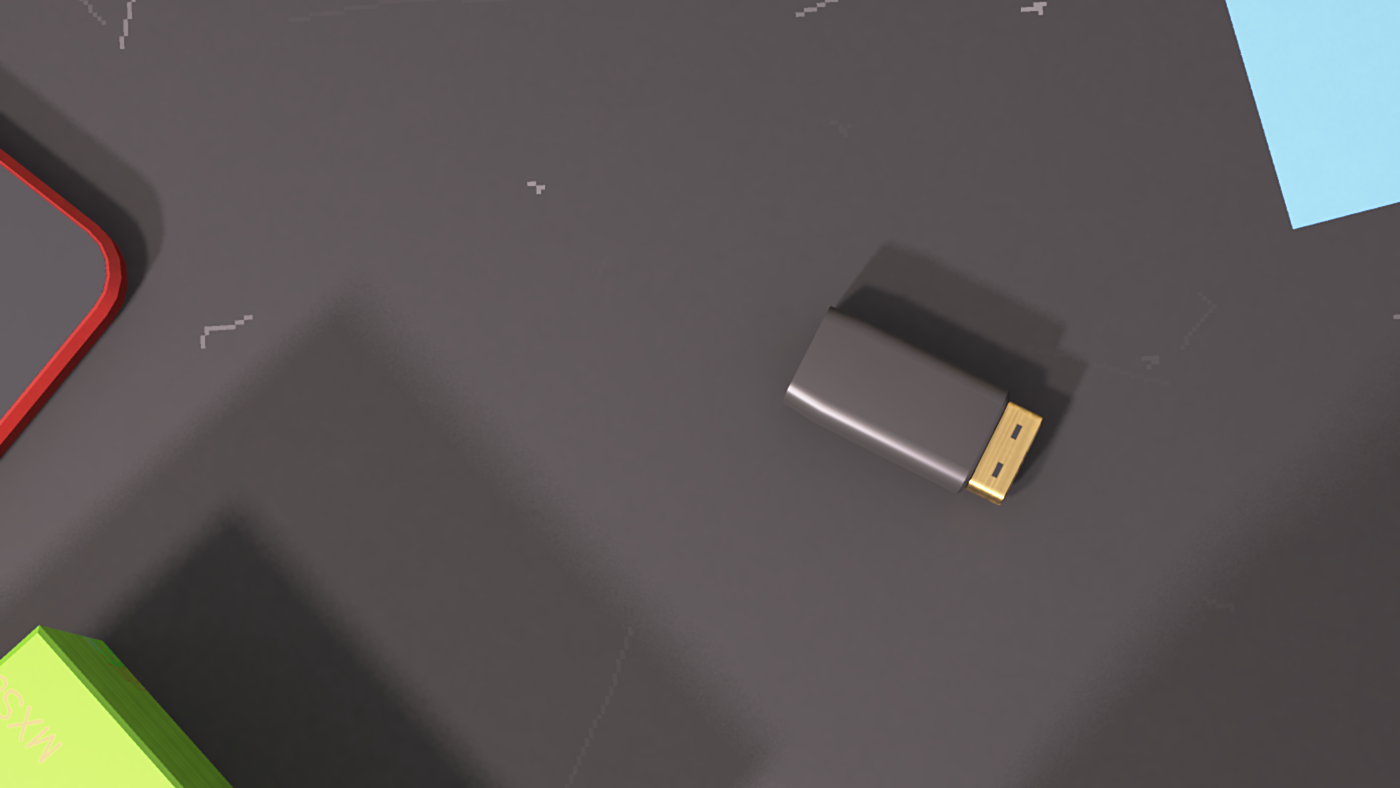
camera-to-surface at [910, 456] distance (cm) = 42.9
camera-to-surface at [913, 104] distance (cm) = 44.7
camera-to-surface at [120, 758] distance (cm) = 38.9
